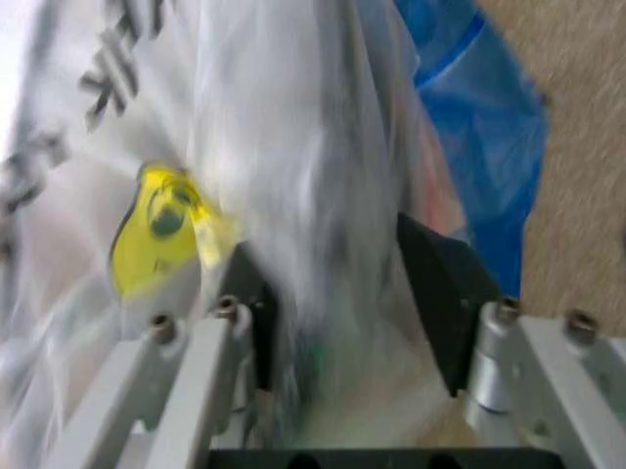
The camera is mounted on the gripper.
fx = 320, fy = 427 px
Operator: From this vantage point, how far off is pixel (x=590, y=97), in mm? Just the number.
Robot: 237
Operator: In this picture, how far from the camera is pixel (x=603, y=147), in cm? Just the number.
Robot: 23.0
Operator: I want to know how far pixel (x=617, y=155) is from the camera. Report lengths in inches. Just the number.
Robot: 8.9
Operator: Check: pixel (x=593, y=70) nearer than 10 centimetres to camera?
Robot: no
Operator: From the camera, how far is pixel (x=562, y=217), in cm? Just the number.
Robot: 24.1
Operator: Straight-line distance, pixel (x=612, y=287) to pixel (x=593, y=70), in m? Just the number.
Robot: 0.123
